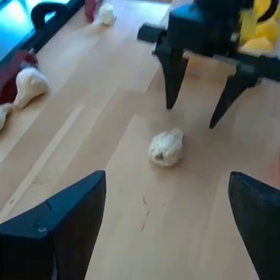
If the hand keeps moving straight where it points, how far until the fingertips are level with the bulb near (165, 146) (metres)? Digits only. 0.18
